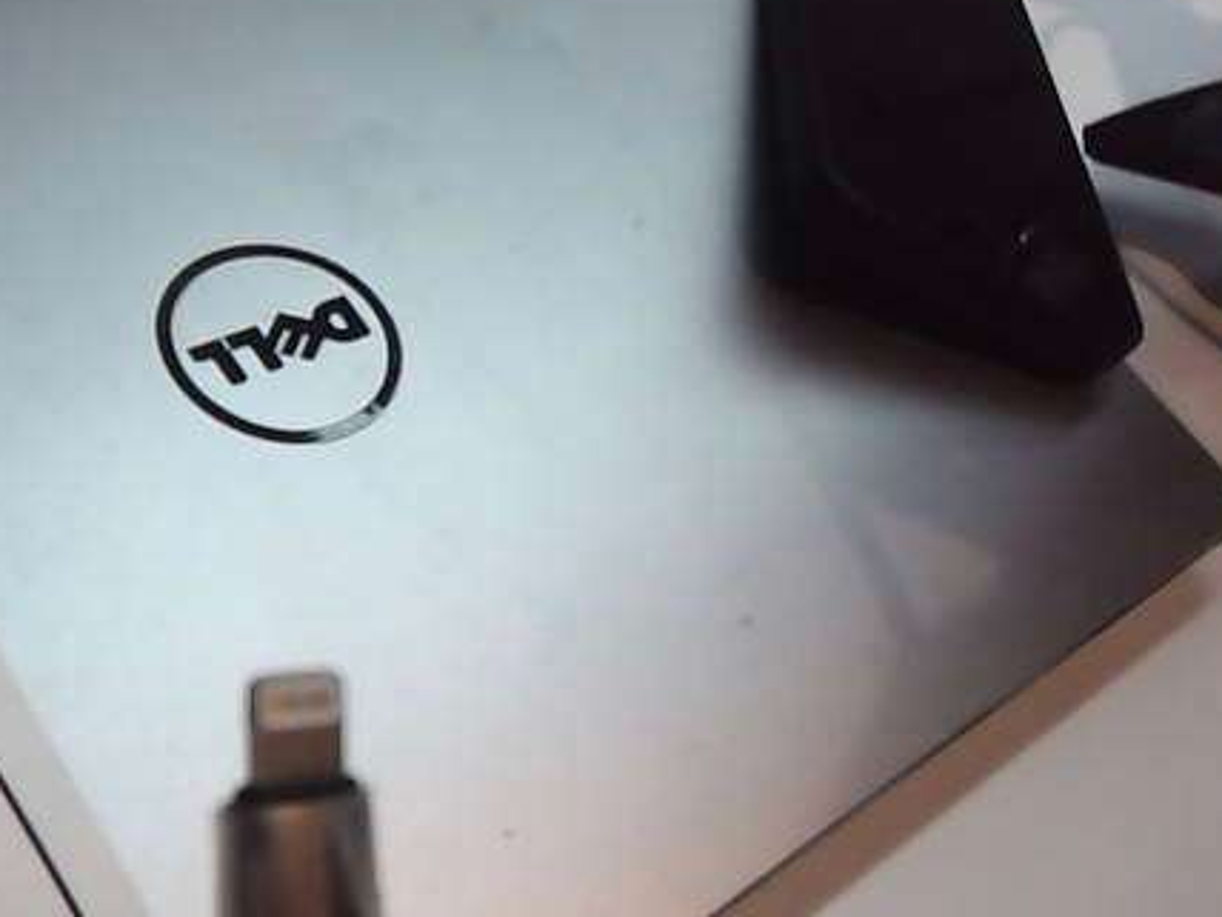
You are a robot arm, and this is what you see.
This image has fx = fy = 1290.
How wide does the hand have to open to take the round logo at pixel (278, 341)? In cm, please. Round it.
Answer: roughly 4 cm
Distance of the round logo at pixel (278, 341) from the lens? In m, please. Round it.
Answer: roughly 0.21 m
